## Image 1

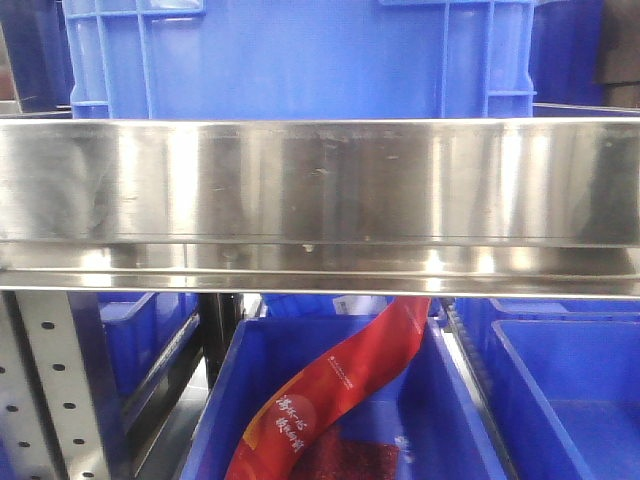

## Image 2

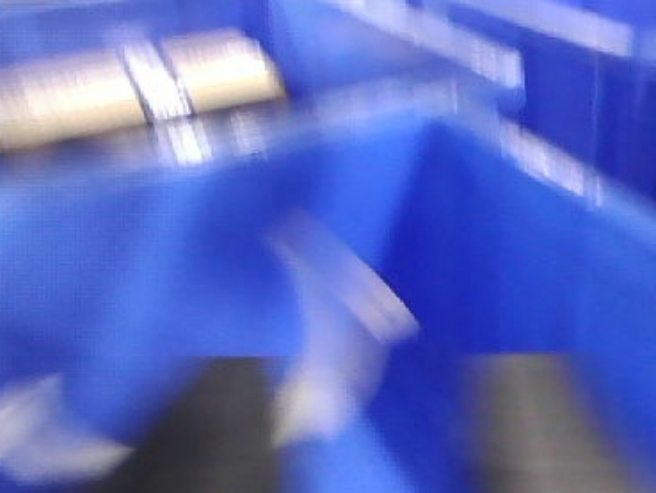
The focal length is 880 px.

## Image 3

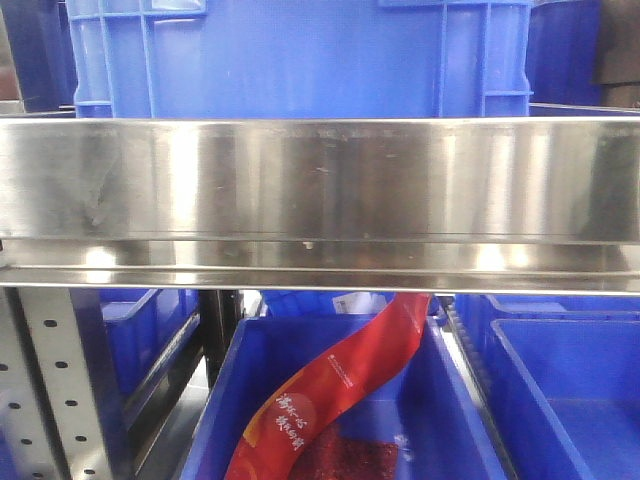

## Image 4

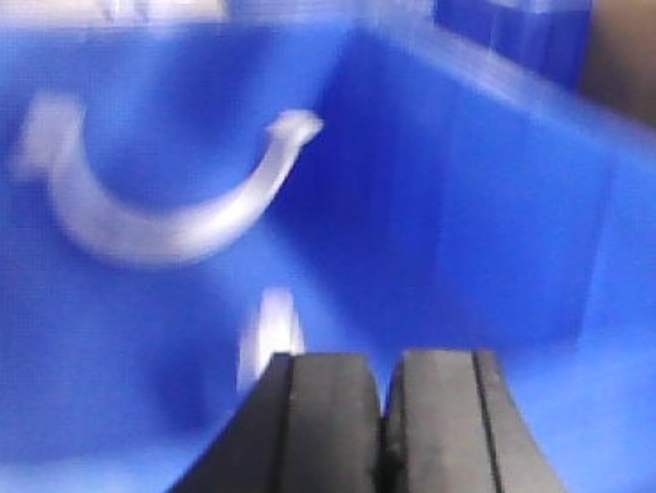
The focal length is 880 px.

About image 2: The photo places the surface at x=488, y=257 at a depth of 48.2 cm.
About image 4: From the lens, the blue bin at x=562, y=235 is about 47.0 cm away.
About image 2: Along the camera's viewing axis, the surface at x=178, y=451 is 9.7 cm out.
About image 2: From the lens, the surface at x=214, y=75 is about 81.0 cm away.
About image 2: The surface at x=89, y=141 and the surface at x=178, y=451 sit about 65.8 cm from each other.
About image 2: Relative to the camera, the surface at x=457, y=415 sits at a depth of 52.3 cm.
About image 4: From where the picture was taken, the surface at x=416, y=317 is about 55.2 cm away.
